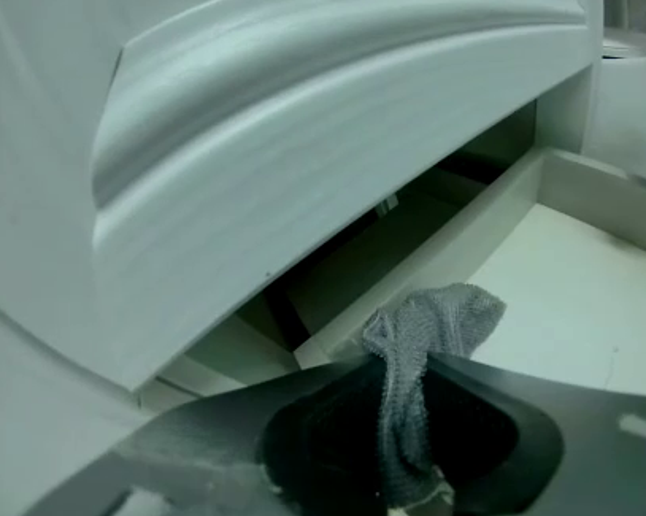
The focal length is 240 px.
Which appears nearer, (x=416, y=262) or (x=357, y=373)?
(x=357, y=373)

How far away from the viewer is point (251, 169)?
38 mm

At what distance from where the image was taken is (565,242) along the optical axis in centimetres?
13.5

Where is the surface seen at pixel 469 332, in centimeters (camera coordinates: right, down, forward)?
(7.2, 4.1, 10.6)

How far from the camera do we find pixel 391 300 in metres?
0.129

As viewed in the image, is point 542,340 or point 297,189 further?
point 542,340

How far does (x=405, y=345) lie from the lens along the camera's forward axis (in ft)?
0.321

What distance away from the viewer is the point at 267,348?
11.5 cm

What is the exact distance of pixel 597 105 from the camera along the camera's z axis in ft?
0.295

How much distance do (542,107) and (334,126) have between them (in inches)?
9.38

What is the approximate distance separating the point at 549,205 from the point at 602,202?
0.053m

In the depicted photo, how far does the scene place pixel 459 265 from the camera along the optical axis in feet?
0.503

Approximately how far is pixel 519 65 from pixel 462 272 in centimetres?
14.3

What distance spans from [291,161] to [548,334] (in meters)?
0.182

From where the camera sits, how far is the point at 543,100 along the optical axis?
125mm

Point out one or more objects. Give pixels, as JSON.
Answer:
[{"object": "grey cloth", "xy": [426, 335]}]

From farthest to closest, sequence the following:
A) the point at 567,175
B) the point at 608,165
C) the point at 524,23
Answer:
1. the point at 567,175
2. the point at 608,165
3. the point at 524,23

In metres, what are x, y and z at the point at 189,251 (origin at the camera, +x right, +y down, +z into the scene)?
(-0.023, -0.001, 0.041)
